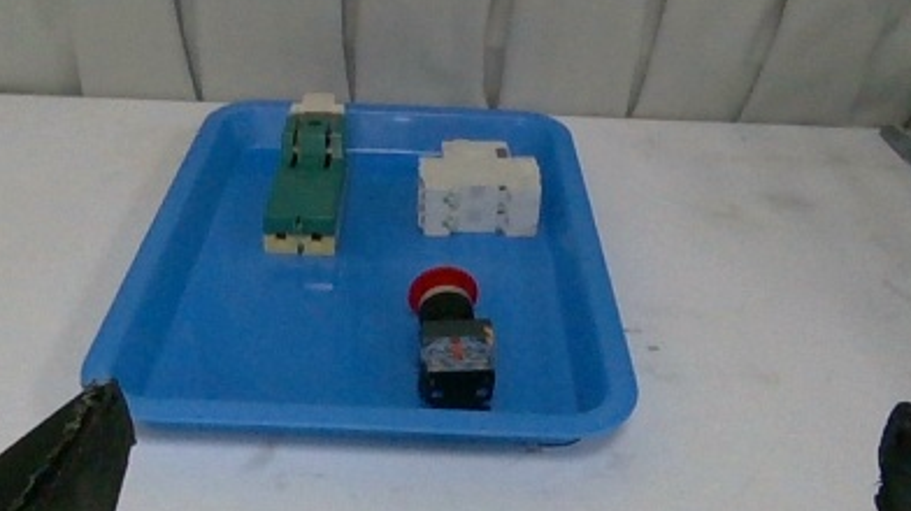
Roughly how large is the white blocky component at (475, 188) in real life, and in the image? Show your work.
True size: about 7.7 cm
Opposite edges: (419, 188), (540, 188)
Apparent size = 540 - 419 = 121 px
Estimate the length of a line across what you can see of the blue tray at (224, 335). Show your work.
True size: about 25.9 cm
Opposite edges: (133, 262), (606, 280)
Apparent size = sqrt((606 - 133)^2 + (280 - 262)^2) = 473 px
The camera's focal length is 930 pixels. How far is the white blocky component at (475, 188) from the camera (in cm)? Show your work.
Distance = focal length * true size / apparent size = 930 * 7.7 / 121 = 59.2 cm
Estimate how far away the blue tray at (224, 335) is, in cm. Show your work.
Distance = focal length * true size / apparent size = 930 * 25.9 / 473 = 50.9 cm
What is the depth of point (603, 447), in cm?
44.7
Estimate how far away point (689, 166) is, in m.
0.694
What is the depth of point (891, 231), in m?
0.622
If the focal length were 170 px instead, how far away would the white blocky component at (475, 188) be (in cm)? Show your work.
Distance = focal length * true size / apparent size = 170 * 7.7 / 121 = 10.8 cm
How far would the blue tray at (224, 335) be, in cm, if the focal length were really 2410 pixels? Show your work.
Distance = focal length * true size / apparent size = 2410 * 25.9 / 473 = 132.0 cm
